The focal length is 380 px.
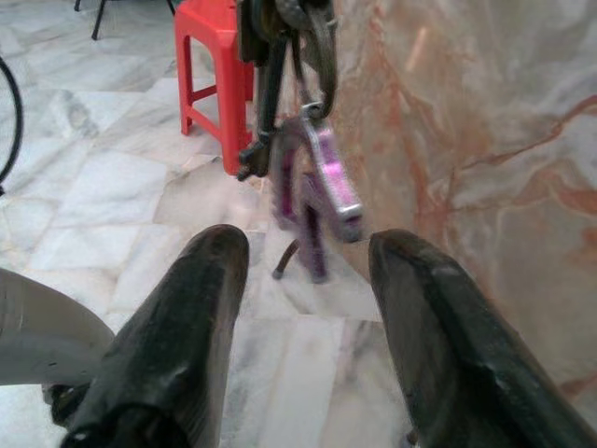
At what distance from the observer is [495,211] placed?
432mm

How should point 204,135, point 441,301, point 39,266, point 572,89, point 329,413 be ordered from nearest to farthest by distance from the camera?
point 441,301, point 572,89, point 329,413, point 39,266, point 204,135

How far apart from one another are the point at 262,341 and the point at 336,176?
833 mm

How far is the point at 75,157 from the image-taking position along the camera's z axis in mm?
1247

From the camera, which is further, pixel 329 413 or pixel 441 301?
pixel 329 413

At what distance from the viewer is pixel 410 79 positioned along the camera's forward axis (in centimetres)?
46.1

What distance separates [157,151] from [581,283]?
48.13 inches

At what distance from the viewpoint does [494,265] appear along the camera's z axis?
0.459m

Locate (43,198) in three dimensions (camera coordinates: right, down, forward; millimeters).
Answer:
(-769, -54, 1119)

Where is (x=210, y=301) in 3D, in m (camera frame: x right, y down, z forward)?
(-0.015, 0.015, 0.064)

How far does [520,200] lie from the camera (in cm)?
40.3

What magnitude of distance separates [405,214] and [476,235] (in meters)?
0.113

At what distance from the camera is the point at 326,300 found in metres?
0.933

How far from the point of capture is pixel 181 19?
40.73 inches

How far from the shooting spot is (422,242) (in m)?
0.086

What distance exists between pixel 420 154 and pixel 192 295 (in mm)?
473

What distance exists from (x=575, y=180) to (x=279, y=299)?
2.288ft

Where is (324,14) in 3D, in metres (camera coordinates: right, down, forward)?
(0.006, -0.045, 0.084)

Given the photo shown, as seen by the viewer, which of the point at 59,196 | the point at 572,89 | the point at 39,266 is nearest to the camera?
the point at 572,89

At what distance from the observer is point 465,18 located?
38.0 centimetres

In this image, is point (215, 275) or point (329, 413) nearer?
point (215, 275)

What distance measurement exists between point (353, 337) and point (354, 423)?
182 mm

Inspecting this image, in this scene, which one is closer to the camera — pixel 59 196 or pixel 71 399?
pixel 71 399
